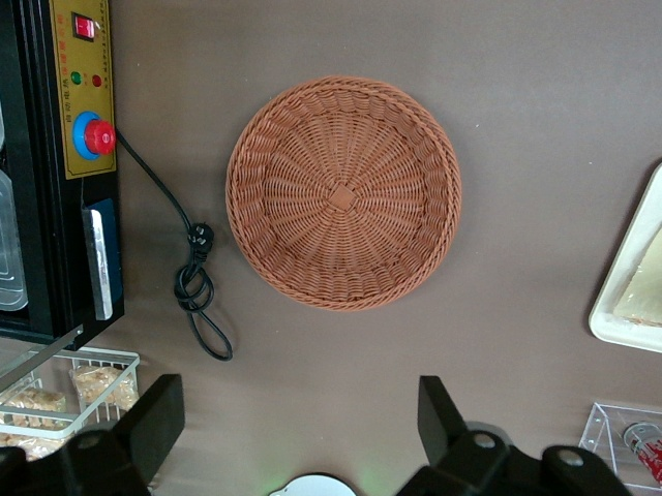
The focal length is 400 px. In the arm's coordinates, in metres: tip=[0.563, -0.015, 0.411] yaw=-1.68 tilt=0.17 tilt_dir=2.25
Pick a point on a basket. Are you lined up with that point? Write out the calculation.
Basket: pixel (343, 195)
Spot straight below the gripper: (357, 210)
Gap right in the picture ≈ -0.018 m
Gap up in the picture ≈ 0.020 m
Picture right, in the arm's axes = (cos(yaw), sin(yaw)) = (cos(-1.68), sin(-1.68)) = (-0.109, -0.994)
Picture up, in the arm's axes = (-sin(yaw), cos(yaw)) = (0.994, -0.109)
Move = gap right × picture right + gap up × picture up = -0.018 × (-0.109, -0.994) + 0.020 × (0.994, -0.109) = (0.022, 0.016) m
Target = tip + move = (0.563, -0.015) + (0.022, 0.016) = (0.585, 0.001) m
Length of the move = √(0.022² + 0.016²) = 0.027 m
Lined up (within 0.02 m)? 0.027 ≥ 0.02, so no
